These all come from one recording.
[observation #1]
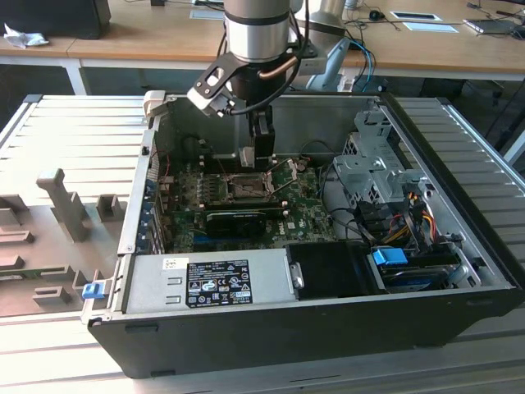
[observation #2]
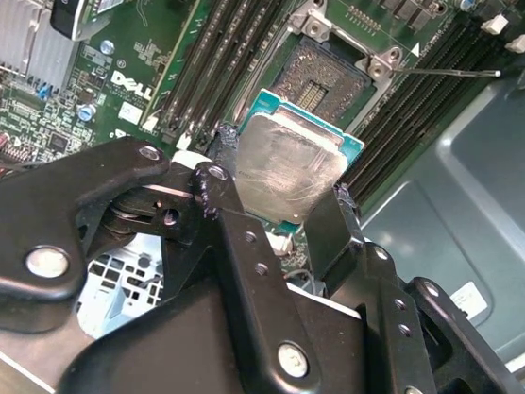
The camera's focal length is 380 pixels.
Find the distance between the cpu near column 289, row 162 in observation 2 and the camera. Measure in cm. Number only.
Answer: 14.3
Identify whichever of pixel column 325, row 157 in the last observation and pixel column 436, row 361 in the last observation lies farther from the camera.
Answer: pixel column 325, row 157 in the last observation
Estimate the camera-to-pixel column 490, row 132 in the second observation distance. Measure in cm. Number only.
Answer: 22.6
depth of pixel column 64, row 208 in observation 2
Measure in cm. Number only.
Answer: 7.0
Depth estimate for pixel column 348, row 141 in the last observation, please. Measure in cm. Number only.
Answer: 14.7
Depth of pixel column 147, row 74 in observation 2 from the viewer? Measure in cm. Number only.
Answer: 22.7
